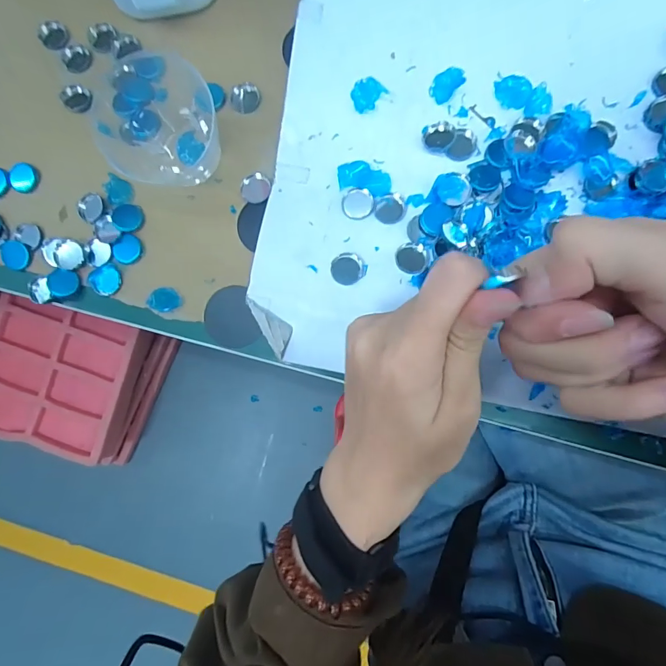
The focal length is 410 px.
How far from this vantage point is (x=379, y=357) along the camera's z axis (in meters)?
0.149

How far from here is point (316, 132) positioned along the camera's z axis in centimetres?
25.3

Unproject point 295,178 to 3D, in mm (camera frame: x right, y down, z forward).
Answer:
(-23, -95, 252)

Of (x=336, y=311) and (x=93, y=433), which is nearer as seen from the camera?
(x=336, y=311)

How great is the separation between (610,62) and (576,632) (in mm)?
367

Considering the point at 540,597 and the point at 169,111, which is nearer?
the point at 169,111

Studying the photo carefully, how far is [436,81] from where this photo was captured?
25.0 centimetres

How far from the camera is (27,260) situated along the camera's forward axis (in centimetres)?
25.7

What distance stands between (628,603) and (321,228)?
1.156 ft

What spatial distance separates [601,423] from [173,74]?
335 mm

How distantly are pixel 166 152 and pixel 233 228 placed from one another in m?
0.063

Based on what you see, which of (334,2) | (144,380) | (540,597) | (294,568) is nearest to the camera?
(294,568)

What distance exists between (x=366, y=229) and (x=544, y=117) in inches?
4.76

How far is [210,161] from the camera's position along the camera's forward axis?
25.5 cm

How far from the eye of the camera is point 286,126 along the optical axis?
250 mm

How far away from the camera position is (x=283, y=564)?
21.3 centimetres

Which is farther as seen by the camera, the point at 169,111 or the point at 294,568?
the point at 169,111

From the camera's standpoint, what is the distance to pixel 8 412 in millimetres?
810

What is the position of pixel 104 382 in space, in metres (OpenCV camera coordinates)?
(-0.465, 0.100, 0.811)

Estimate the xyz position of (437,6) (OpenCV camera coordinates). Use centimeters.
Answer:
(6.0, -19.1, 24.5)

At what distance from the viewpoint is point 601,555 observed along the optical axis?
348 millimetres

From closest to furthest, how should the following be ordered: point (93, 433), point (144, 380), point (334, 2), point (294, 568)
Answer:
point (294, 568) → point (334, 2) → point (93, 433) → point (144, 380)

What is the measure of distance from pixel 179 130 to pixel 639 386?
270mm
